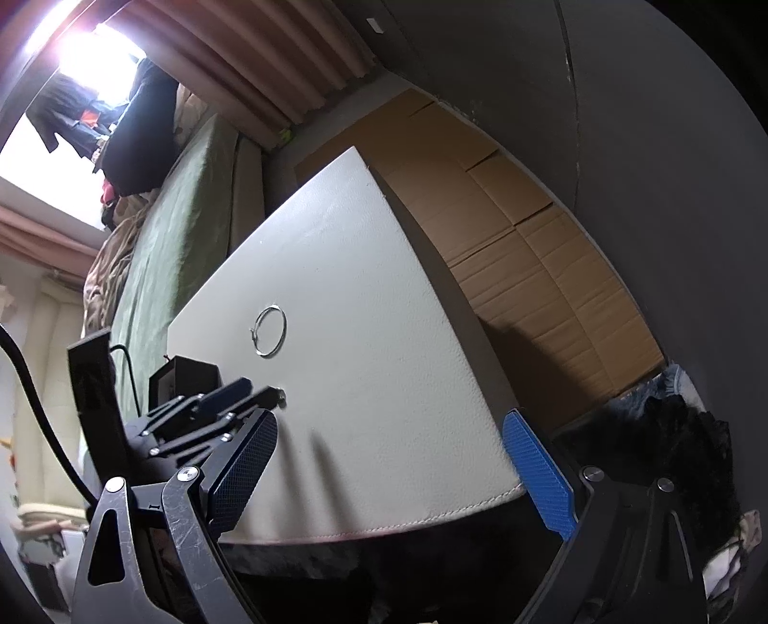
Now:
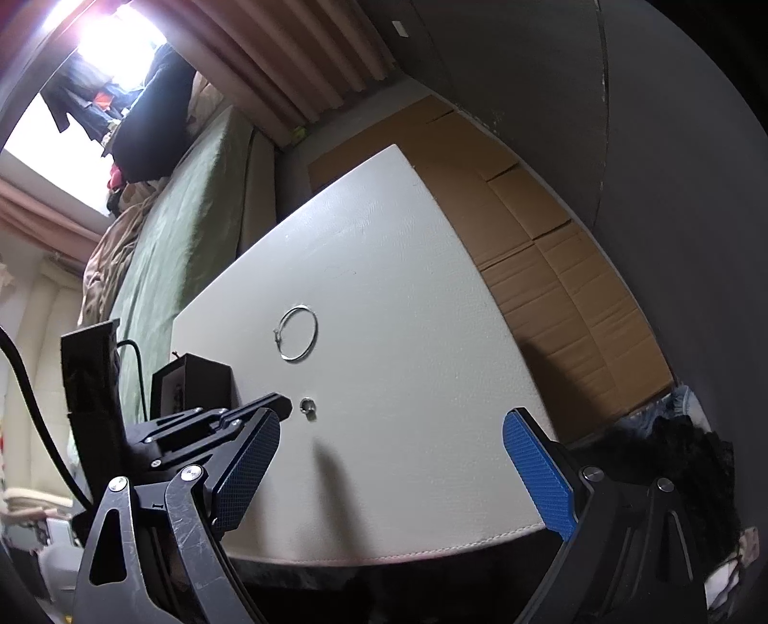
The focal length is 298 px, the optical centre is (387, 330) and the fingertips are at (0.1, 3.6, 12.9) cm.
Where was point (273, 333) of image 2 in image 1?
[250, 332]
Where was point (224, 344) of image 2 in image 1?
[211, 345]
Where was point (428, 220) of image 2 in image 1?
[381, 218]
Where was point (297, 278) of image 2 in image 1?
[269, 280]
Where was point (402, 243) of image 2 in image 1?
[357, 241]
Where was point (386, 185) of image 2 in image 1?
[345, 187]
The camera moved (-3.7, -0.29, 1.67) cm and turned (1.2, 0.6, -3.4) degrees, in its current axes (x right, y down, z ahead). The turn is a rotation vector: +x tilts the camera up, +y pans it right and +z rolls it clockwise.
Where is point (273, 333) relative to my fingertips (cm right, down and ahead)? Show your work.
Match in image 1: (250, 332)
Lens distortion: too large to triangulate
Depth by eye: about 27.2 cm
Right of the camera: about -10.9 cm
Down from the camera: about 0.3 cm
Offset = (right, down, depth) - fingertips = (-10.9, 0.3, 27.2) - (0.1, 3.6, 12.9) = (-11.0, -3.3, 14.3) cm
Between the fingers? no
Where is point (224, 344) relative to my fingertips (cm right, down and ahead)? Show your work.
Match in image 1: (211, 345)
Lens distortion: too large to triangulate
Depth by eye: about 30.9 cm
Right of the camera: about -18.9 cm
Down from the camera: about 1.6 cm
Offset = (right, down, depth) - fingertips = (-18.9, 1.6, 30.9) - (0.1, 3.6, 12.9) = (-19.0, -2.0, 18.0) cm
Between the fingers? no
